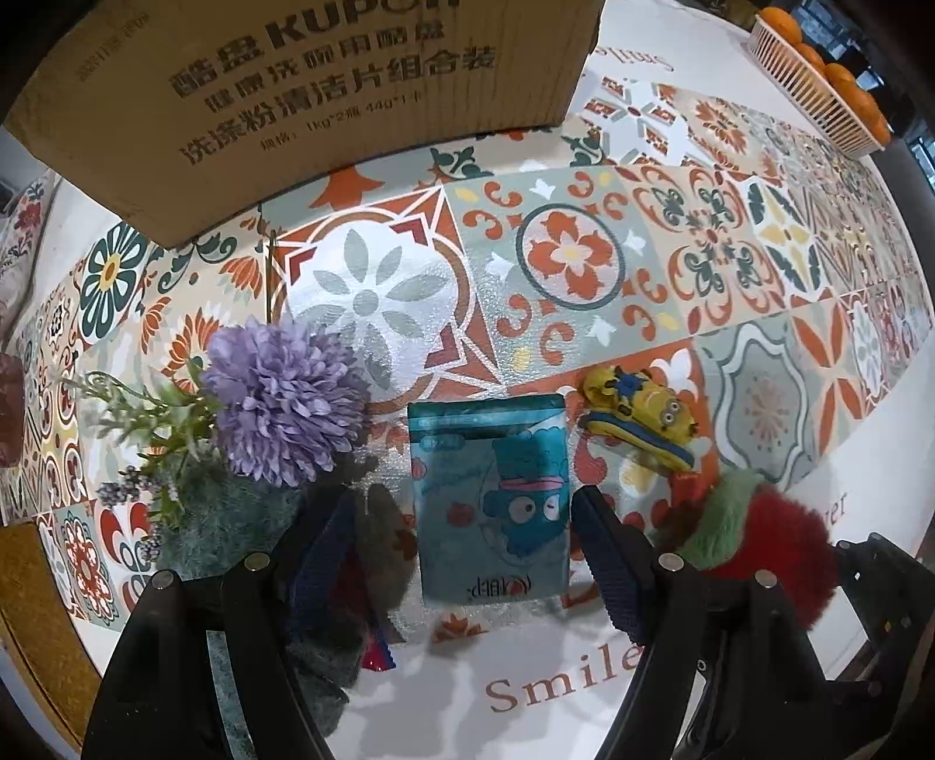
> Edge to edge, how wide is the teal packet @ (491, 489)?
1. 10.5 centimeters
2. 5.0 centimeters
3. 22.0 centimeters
2.
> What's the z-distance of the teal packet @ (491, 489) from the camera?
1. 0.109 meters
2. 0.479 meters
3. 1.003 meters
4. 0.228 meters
1.
